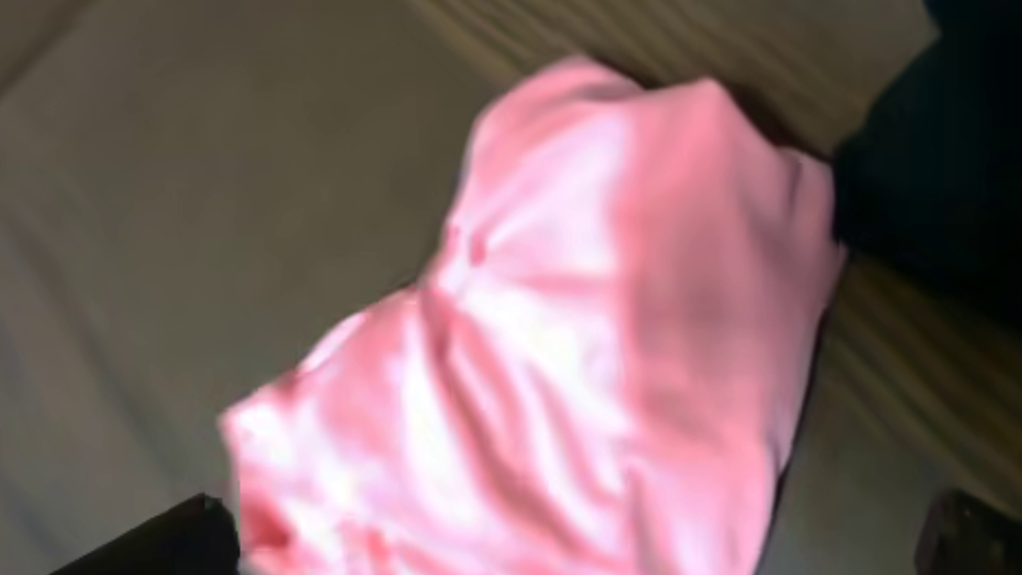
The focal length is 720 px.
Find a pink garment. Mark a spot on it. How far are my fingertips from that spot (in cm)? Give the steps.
Where the fingertips would meet: pixel (555, 532), depth ≈ 9.5 cm
Pink garment: pixel (509, 457), depth ≈ 20.6 cm
Forward = object depth − fingertip depth = 20.6 − 9.5 = 11.1 cm
Right of the fingertips ≈ -1.4 cm
Down from the fingertips ≈ 1.7 cm
Total distance = √(forward² + right² + down²) = √(11.1² + (-1.4)² + 1.7²) = 11.3 cm
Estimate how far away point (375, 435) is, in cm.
21.3
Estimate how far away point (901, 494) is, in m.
0.21
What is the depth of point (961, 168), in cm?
20.8
